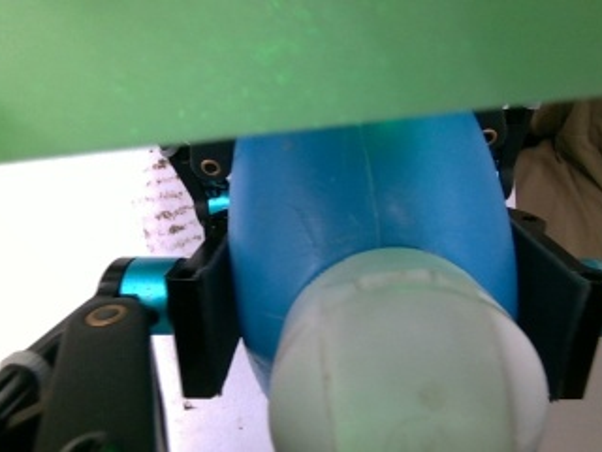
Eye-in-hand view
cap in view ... true
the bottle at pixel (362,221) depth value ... 2.9 in
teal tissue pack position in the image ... not in this picture
